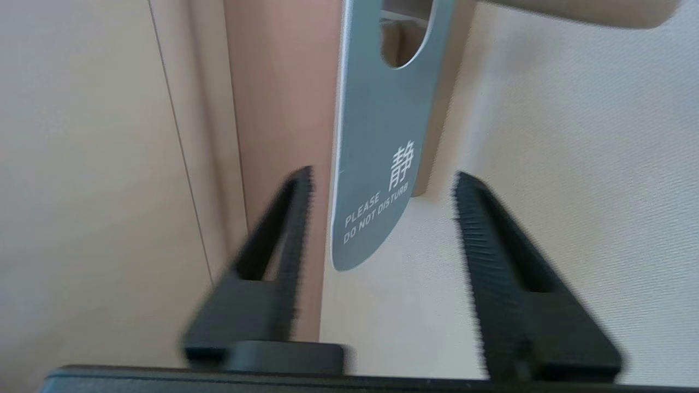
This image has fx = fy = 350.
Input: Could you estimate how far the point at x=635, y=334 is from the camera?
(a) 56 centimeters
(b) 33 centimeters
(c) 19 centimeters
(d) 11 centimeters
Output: (c)
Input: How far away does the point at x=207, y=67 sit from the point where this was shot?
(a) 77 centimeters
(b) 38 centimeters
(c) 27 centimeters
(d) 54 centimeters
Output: (d)
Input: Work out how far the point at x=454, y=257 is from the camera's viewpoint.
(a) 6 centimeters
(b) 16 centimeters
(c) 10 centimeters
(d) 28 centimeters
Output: (d)
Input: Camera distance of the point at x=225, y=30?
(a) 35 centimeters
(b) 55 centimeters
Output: (b)
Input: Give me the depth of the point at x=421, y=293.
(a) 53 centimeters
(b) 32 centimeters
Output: (b)
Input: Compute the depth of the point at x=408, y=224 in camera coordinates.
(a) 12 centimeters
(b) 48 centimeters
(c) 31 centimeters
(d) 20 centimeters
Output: (c)
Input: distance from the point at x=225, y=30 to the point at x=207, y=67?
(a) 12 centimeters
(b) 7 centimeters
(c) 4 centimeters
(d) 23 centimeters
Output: (b)
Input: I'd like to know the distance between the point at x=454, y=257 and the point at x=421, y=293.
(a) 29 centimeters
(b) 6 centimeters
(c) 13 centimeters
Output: (b)
